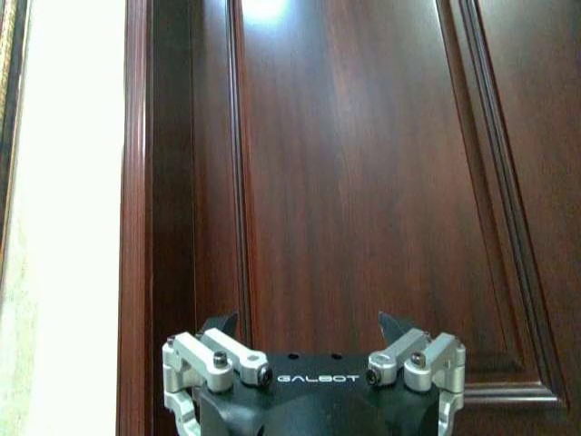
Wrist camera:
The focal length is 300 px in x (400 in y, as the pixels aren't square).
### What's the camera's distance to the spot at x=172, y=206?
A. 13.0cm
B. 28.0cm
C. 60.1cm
C. 60.1cm

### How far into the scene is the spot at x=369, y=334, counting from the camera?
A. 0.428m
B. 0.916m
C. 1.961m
A. 0.428m

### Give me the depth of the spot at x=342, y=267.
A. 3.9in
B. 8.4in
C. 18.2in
C. 18.2in

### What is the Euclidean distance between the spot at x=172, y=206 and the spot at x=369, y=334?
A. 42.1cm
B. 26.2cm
A. 42.1cm

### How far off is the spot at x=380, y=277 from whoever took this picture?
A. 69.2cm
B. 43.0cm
B. 43.0cm

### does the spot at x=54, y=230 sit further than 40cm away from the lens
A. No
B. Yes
B. Yes

